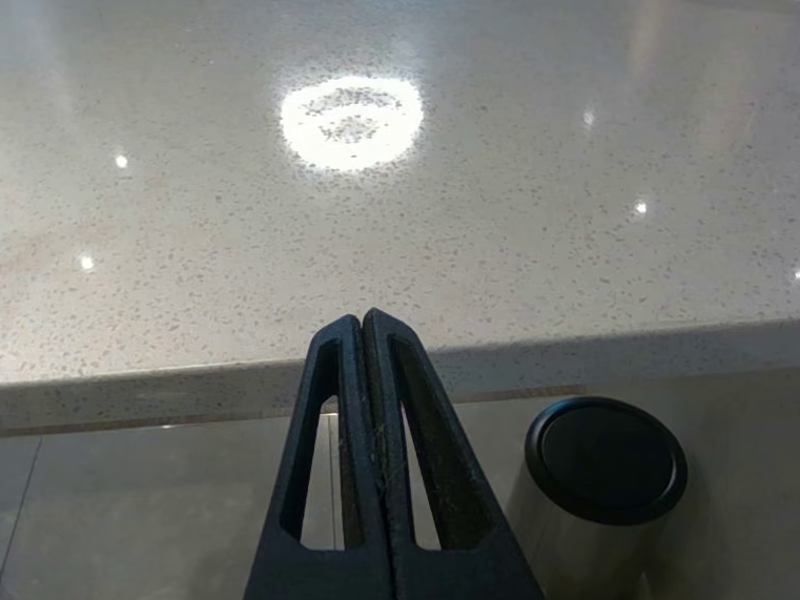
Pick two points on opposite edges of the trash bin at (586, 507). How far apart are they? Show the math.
Real size: about 18.5 cm
Edges: (520, 476), (655, 541)
Size in pixels = sqrt((655 - 520)^2 + (541 - 476)^2) = 150 px
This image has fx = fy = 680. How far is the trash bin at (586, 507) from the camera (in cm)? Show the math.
Depth = focal length * real size / size in pixels = 680 * 18.5 / 150 = 83.9 cm
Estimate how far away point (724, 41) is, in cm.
51.2
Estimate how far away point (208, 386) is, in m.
0.35
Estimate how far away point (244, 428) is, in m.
1.34
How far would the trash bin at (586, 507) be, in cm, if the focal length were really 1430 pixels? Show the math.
Depth = focal length * real size / size in pixels = 1430 * 18.5 / 150 = 176.4 cm
